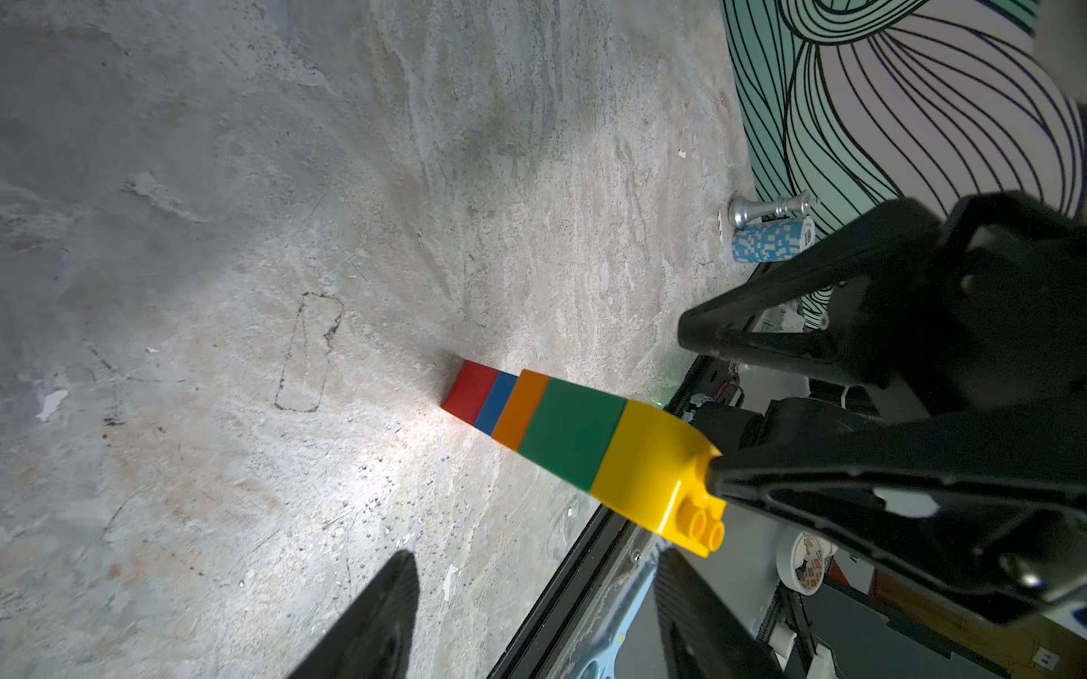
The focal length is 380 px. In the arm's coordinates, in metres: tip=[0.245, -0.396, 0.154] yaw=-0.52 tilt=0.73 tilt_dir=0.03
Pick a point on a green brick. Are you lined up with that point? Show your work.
Green brick: pixel (575, 420)
Going straight down, the gripper lands at: (375, 420)
Gap right in the image: about 0.039 m
Gap up in the image: about 0.021 m
Image right, in the arm's axes = (cos(yaw), sin(yaw)) = (cos(-0.52), sin(-0.52)) = (0.868, -0.497)
Image up, in the arm's axes = (-sin(yaw), cos(yaw)) = (0.497, 0.868)
Move = gap right * image right + gap up * image up = 0.039 * (0.868, -0.497) + 0.021 * (0.497, 0.868) = (0.044, -0.001) m
New position = tip + move = (0.245, -0.396) + (0.044, -0.001) = (0.289, -0.397) m
Length of the move = sqrt(0.044^2 + (-0.001)^2) = 0.044 m
Lined up (within 0.02 m)? 0.044 >= 0.02, so no
